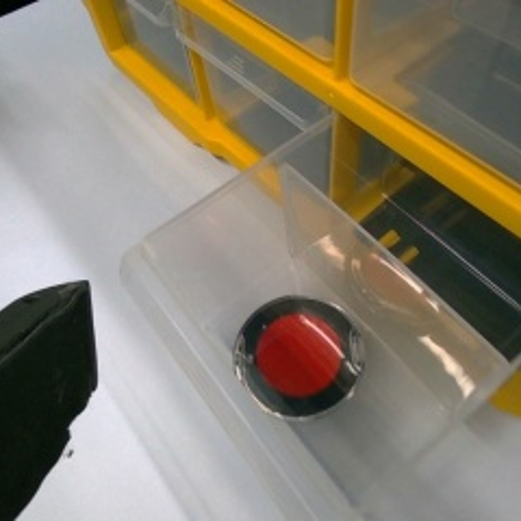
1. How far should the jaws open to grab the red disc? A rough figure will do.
4 centimetres
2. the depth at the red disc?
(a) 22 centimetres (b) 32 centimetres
a
